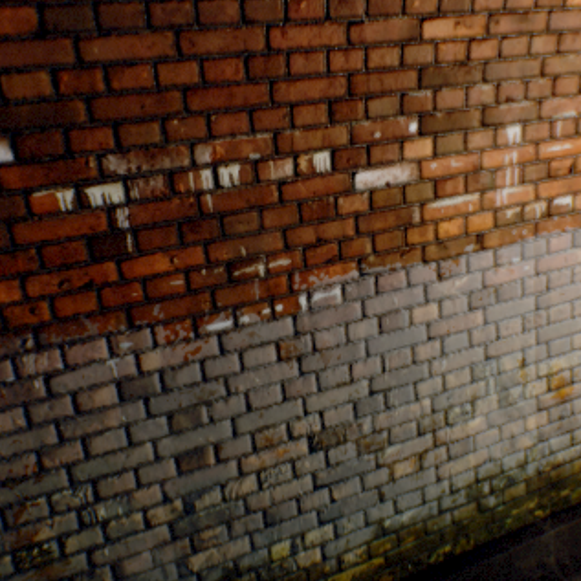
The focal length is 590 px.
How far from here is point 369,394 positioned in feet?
8.67

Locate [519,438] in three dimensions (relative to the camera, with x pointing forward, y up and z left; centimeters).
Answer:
(302, -76, -119)

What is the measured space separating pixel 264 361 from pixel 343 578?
119 centimetres

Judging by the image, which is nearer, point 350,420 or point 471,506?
point 350,420

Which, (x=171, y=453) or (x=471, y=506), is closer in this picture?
(x=171, y=453)

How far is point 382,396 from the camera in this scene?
2668mm

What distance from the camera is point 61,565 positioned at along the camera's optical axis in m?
2.36

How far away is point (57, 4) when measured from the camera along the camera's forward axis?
176cm

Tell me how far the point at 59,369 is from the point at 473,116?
6.30 ft

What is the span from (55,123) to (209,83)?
520 millimetres

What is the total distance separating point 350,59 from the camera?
2148mm

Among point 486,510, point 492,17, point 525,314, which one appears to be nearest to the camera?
point 492,17

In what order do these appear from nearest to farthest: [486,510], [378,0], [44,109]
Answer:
[44,109] < [378,0] < [486,510]

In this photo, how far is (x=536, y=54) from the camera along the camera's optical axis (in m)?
2.42

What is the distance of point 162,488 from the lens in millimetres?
2418

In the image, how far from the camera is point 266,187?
2225 mm

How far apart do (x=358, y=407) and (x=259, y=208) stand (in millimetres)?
1020

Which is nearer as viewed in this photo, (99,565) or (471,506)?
(99,565)

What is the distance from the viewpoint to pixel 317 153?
88.4 inches

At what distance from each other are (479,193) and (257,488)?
161 cm

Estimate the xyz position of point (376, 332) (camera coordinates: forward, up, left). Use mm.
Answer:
(2572, -178, -385)

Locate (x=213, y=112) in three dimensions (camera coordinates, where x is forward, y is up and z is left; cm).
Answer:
(206, 64, 27)

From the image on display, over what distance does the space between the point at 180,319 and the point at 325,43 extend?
3.81ft
